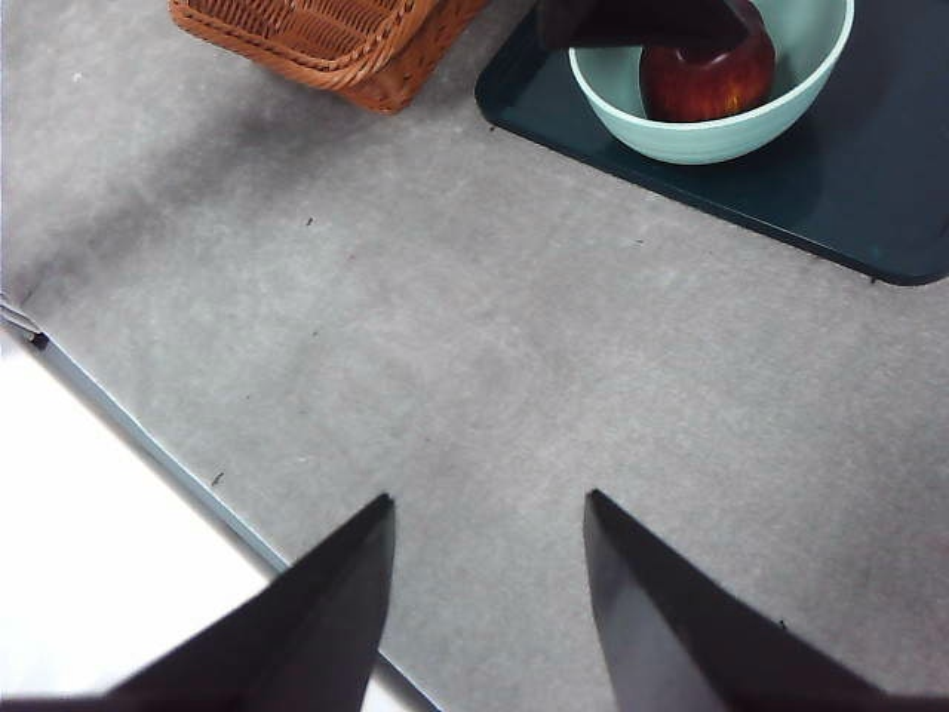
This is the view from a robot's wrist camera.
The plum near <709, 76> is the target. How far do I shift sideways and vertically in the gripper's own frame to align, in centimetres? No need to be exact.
right by 10 centimetres and up by 8 centimetres
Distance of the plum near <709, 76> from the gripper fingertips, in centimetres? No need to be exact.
about 25 centimetres
